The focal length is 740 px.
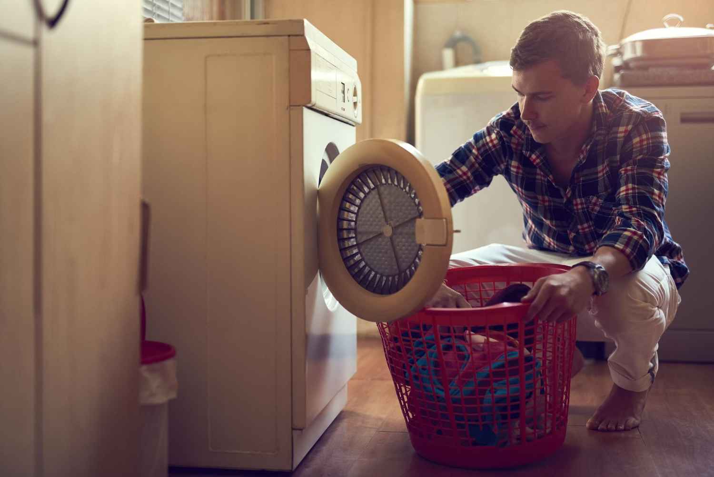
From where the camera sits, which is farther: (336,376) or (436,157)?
(436,157)

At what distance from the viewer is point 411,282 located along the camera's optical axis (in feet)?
4.20

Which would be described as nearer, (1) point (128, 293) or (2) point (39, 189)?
(2) point (39, 189)

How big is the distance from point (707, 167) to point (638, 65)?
401 millimetres

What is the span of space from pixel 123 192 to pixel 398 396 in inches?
28.6

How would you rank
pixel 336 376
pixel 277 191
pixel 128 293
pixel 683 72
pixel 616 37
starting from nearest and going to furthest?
pixel 128 293, pixel 277 191, pixel 336 376, pixel 683 72, pixel 616 37

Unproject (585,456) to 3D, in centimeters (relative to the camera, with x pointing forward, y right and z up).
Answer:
(144, 45, -42)

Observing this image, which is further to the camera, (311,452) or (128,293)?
(311,452)

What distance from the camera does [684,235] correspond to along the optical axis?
2414mm

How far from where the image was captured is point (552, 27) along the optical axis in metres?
1.65

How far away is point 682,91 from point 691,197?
340mm

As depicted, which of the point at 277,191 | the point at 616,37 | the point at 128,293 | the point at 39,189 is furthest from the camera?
the point at 616,37

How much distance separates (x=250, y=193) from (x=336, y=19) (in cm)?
161

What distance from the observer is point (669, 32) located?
2418 millimetres

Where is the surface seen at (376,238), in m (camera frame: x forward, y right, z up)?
(1.40, 0.04, 0.00)

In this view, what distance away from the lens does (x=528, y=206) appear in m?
1.86

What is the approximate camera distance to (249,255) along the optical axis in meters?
1.35

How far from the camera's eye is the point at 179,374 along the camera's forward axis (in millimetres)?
1385

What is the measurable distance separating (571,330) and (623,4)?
1995 millimetres

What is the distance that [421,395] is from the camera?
54.6 inches

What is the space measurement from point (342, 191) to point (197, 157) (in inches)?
11.0

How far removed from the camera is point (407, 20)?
2846 millimetres

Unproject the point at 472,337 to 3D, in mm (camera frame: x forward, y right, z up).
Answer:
(1336, 208, -178)
